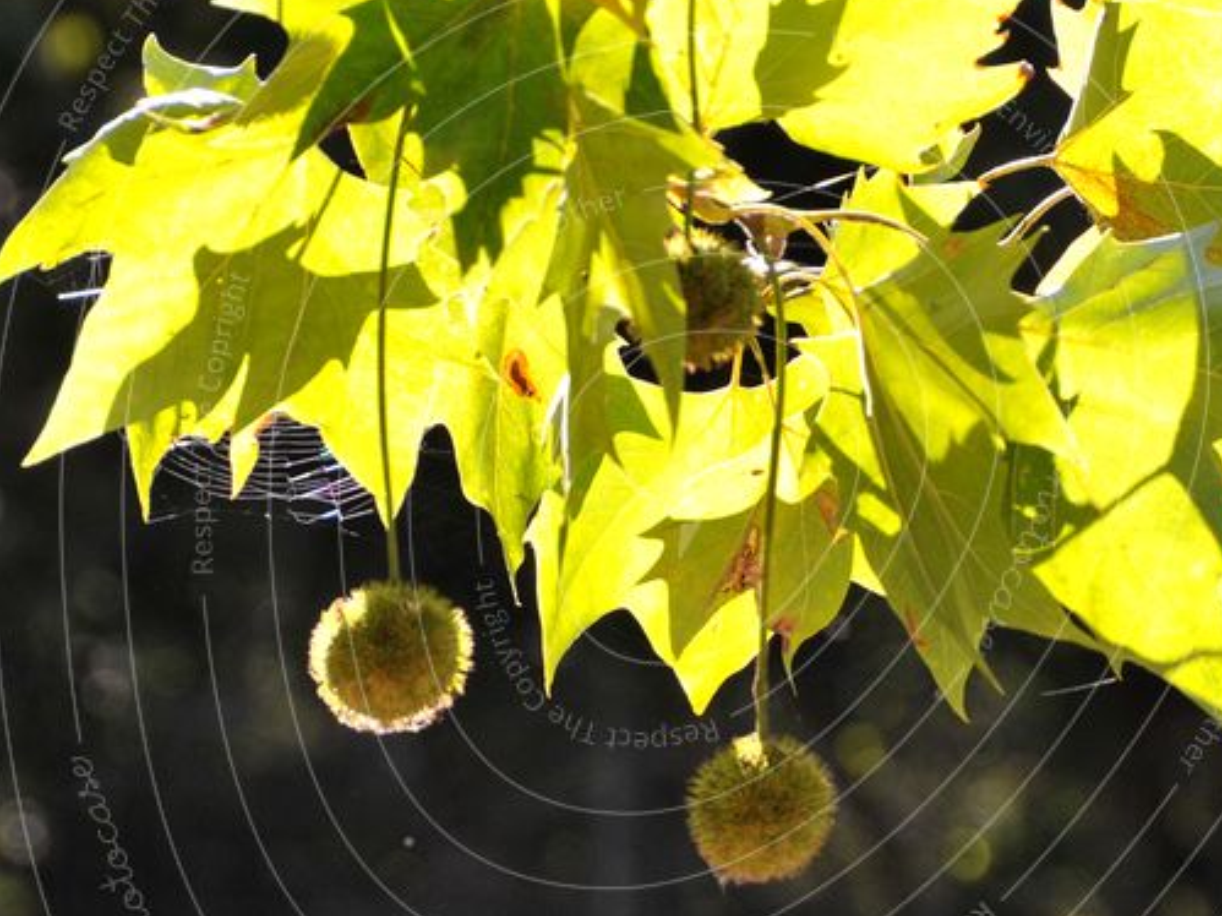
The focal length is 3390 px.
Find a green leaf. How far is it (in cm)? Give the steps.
Location: (1147, 464)
Edge pixels: (1132, 248), (1171, 684)
Size in pixels = √((1171 − 1132)² + (684 − 248)²) = 438 px
Real size ≈ 8.4 cm
Distance from the camera = focal length × real size / size in pixels = 3390 × 8.4 / 438 = 65.0 cm
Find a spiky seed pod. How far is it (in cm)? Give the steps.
Location: (390, 657)
Edge pixels: (314, 677), (471, 635)
Size in pixels = √((471 − 314)² + (677 − 635)²) = 163 px
Real size ≈ 2.9 cm
Distance from the camera = focal length × real size / size in pixels = 3390 × 2.9 / 163 = 60.3 cm
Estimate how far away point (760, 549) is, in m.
0.67
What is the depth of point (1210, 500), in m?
0.66
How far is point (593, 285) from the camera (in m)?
0.57
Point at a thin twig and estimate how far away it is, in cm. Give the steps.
Location: (770, 505)
Edge pixels: (760, 740), (775, 255)
Size in pixels = √((775 − 760)² + (740 − 255)²) = 485 px
Real size ≈ 8.4 cm
Distance from the camera = focal length × real size / size in pixels = 3390 × 8.4 / 485 = 58.7 cm
